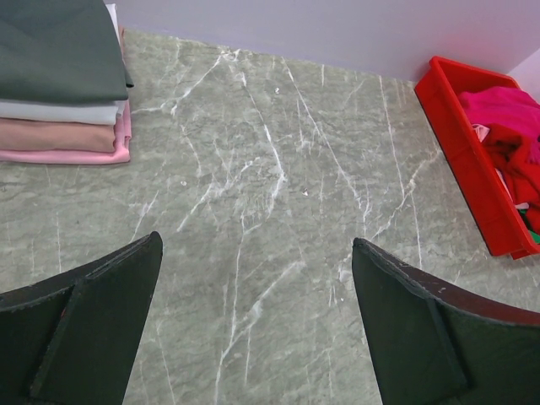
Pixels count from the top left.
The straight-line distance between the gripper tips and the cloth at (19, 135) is 0.315 m.
